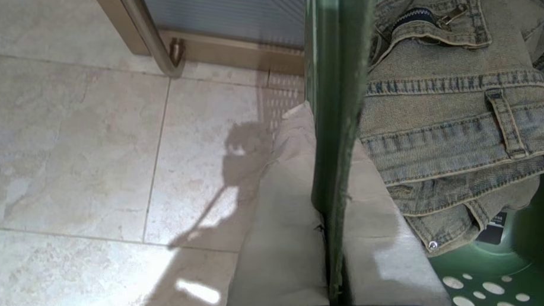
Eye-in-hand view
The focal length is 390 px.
(1) What's the range from the camera to the spot at (486, 24)? Report lengths in centimeters. Tell me briefly.
Solution: About 30.1 centimeters from the camera.
(2) Find the depth of the spot at (66, 21). Report lengths in centimeters. Tell me briefly.
Solution: 82.8 centimeters from the camera.
(3) Estimate the distance from the camera to the spot at (264, 74). Report lengths in centimeters. Tell me briefly.
Solution: It's 83.2 centimeters away.
(4) Give the depth of the spot at (511, 116) relative to the camera. Report lengths in centimeters. Tell me briefly.
Solution: Maybe 28.5 centimeters.
(5) camera to the spot at (25, 93) distance pls
Report lengths in centimeters. Tell me briefly.
Solution: The spot at (25, 93) sits about 79.9 centimeters away.
(6) Roughly how far is the spot at (264, 74) from the spot at (486, 24) in the actual scene? Report lengths in centimeters. Tell me briefly.
Solution: The distance is about 56.8 centimeters.
(7) Let me know the depth of the spot at (53, 295). Report lengths in centimeters. Tell me briefly.
Solution: 74.9 centimeters from the camera.
(8) The spot at (66, 21) to the spot at (511, 116), how far? Report lengths in centimeters. Tell me briefly.
Solution: roughly 86.7 centimeters
